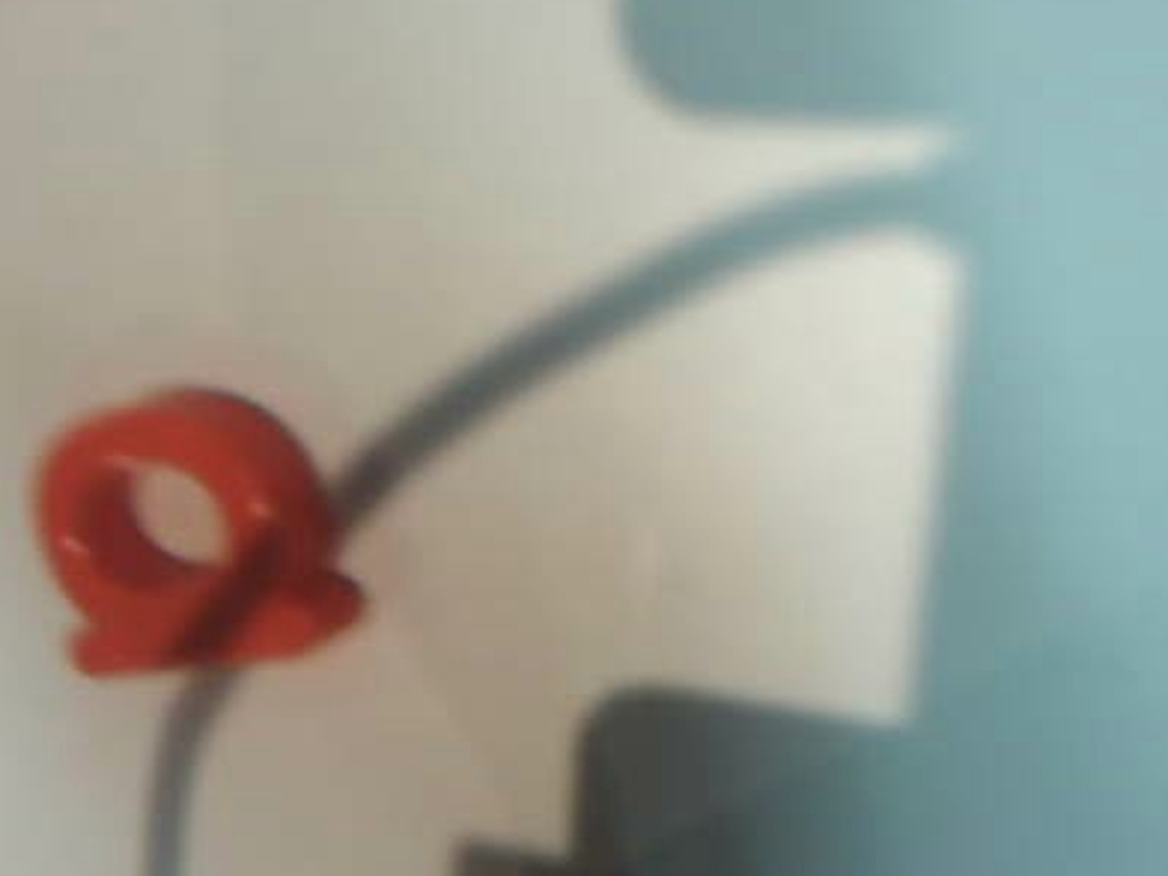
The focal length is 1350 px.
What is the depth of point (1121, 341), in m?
0.08
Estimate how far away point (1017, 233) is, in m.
0.08
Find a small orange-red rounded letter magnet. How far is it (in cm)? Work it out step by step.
Position in the image: (269, 603)
Endpoints: (156, 398), (227, 663)
Span in the image = sqrt((227 - 156)^2 + (663 - 398)^2) = 274 px
True span: about 2.2 cm
Depth = focal length * true span / span in the image = 1350 * 2.2 / 274 = 10.8 cm
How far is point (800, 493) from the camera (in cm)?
9.0
